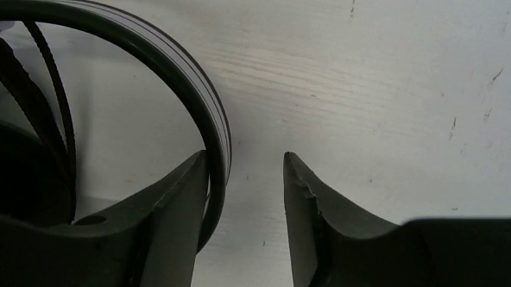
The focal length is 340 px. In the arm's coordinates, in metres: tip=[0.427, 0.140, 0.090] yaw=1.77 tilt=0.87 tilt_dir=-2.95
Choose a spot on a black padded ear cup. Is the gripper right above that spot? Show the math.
Black padded ear cup: pixel (27, 189)
Where the gripper would land: (249, 146)
Gap right in the image: about -0.143 m
Gap up in the image: about -0.028 m
Image right, in the arm's axes = (cos(yaw), sin(yaw)) = (cos(1.77), sin(1.77)) = (-0.198, 0.980)
Image up, in the arm's axes = (-sin(yaw), cos(yaw)) = (-0.980, -0.198)
Move = gap right * image right + gap up * image up = -0.143 * (-0.198, 0.980) + (-0.028) * (-0.980, -0.198) = (0.056, -0.135) m
New position = tip + move = (0.427, 0.140) + (0.056, -0.135) = (0.483, 0.005) m
Length of the move = sqrt(0.056^2 + (-0.135)^2) = 0.146 m
Lined up (within 0.02 m)? 0.146 >= 0.02, so no
